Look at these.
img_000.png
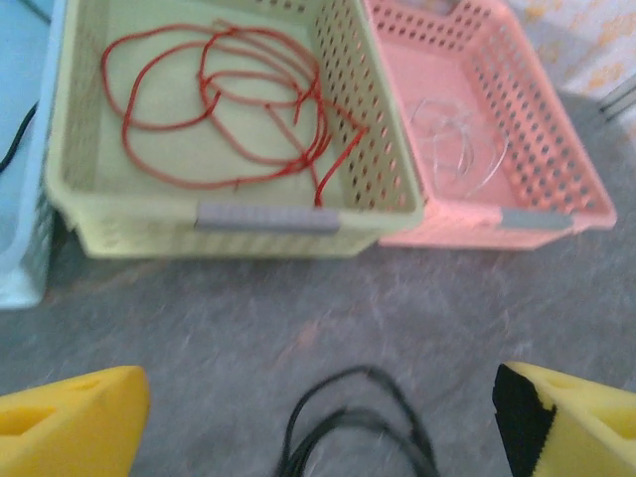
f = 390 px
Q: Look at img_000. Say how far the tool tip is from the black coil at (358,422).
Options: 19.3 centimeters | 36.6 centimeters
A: 19.3 centimeters
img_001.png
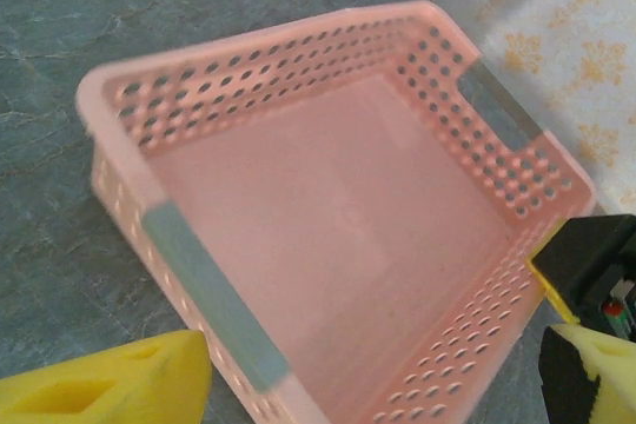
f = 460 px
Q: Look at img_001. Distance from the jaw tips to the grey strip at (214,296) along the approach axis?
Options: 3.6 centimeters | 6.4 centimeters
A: 6.4 centimeters
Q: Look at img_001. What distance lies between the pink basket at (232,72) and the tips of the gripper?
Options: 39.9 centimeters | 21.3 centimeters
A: 21.3 centimeters
